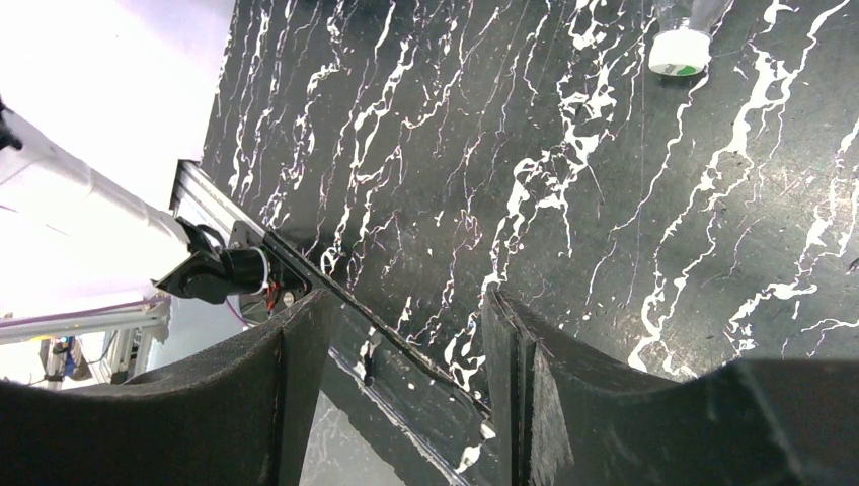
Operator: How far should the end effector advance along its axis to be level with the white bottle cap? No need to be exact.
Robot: Around 177 millimetres.
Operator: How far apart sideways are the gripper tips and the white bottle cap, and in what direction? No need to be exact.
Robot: Right 164 millimetres.
